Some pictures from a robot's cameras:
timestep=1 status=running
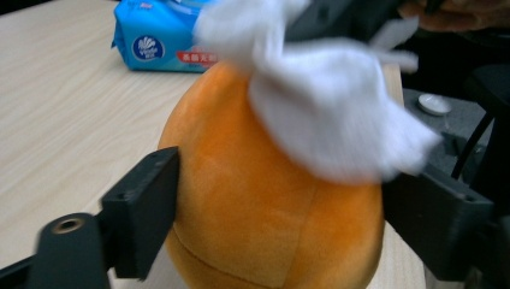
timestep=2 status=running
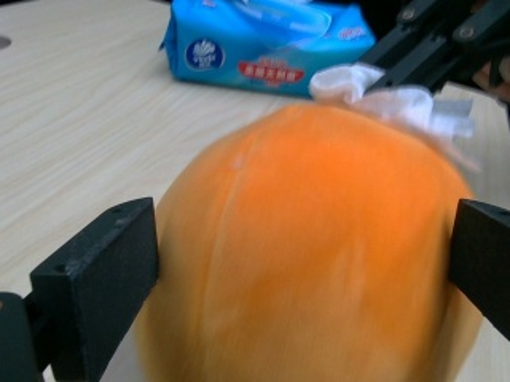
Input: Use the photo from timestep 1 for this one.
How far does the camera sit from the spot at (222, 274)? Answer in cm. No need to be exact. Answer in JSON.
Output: {"estimate_cm": 8}
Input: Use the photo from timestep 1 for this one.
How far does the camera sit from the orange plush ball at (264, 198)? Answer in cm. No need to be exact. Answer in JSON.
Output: {"estimate_cm": 7}
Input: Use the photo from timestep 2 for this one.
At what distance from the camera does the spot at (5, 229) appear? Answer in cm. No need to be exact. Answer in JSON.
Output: {"estimate_cm": 19}
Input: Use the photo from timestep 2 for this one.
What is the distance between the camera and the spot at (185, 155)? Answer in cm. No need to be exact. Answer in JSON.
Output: {"estimate_cm": 26}
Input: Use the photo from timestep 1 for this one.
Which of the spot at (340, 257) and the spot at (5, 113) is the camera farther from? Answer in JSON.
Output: {"estimate": "spot at (5, 113)"}
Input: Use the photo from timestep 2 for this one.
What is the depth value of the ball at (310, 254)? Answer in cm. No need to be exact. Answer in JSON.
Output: {"estimate_cm": 8}
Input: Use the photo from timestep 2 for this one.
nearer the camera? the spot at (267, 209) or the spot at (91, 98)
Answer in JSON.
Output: {"estimate": "spot at (267, 209)"}
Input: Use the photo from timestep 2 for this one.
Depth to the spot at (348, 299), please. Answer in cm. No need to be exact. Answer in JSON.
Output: {"estimate_cm": 8}
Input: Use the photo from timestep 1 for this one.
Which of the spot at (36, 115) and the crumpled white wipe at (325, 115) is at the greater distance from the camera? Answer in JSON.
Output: {"estimate": "spot at (36, 115)"}
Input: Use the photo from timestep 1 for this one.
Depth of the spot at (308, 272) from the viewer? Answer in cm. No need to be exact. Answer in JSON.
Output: {"estimate_cm": 7}
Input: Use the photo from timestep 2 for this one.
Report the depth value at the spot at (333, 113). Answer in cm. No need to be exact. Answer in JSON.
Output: {"estimate_cm": 11}
